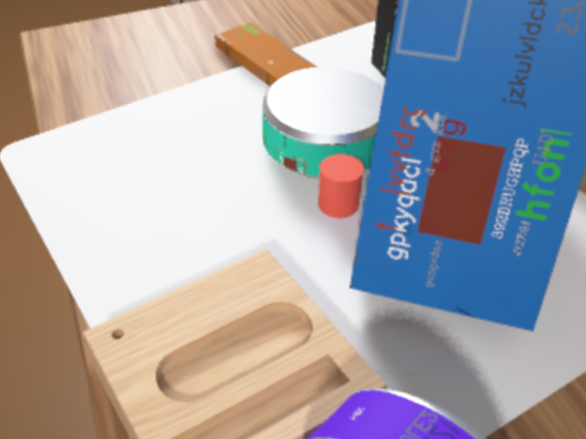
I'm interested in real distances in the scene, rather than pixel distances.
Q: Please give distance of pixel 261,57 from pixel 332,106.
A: 113 millimeters
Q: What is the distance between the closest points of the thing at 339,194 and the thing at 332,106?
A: 8 millimeters
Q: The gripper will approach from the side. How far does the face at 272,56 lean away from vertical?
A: 90°
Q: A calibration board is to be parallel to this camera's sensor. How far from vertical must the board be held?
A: 44°
